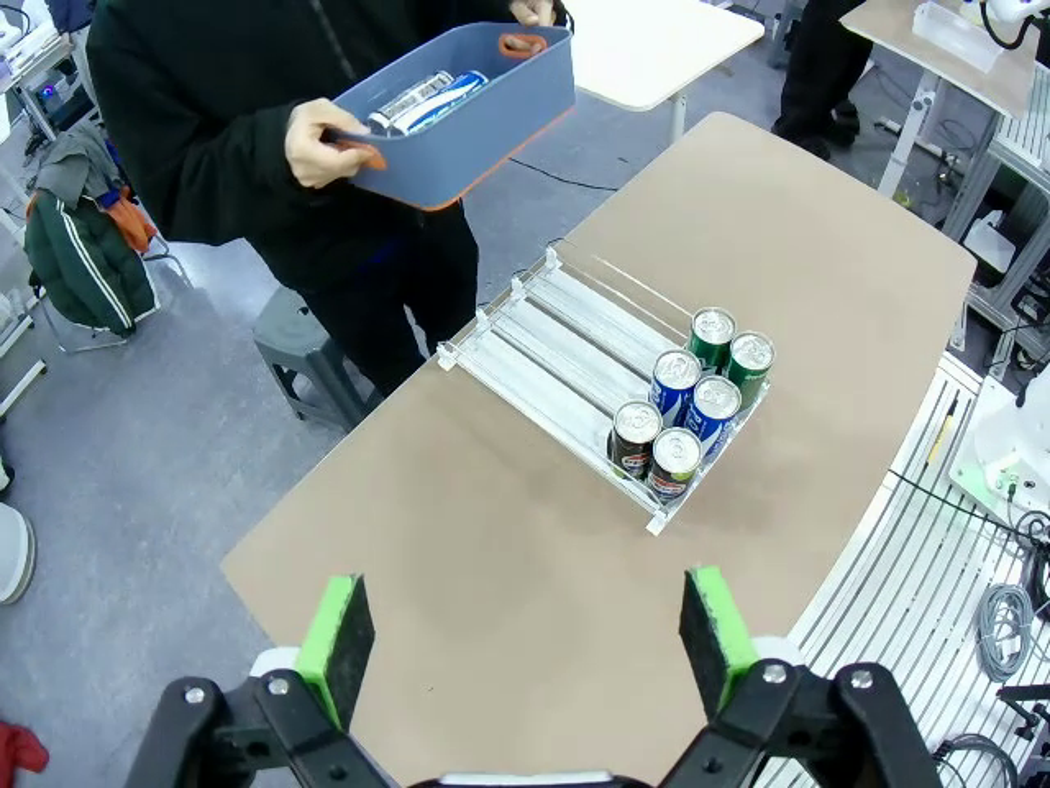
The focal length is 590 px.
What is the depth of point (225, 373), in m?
1.935
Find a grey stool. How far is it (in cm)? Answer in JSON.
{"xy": [292, 343], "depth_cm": 145.0}
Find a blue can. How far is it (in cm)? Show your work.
Pixel: (676, 376)
Opposite edges: (651, 380), (691, 394)
Size in pixels = √((691 - 651)² + (394 - 380)²) = 42 px
True size ≈ 4.6 cm
Distance = focal length × true size / size in pixels = 590 × 4.6 / 42 = 64.6 cm
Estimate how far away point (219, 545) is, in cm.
162.7
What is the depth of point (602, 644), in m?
0.626
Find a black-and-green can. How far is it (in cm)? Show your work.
Pixel: (712, 324)
Opposite edges: (690, 337), (731, 341)
Size in pixels = √((731 - 690)² + (341 - 337)²) = 41 px
True size ≈ 4.7 cm
Distance = focal length × true size / size in pixels = 590 × 4.7 / 41 = 67.6 cm
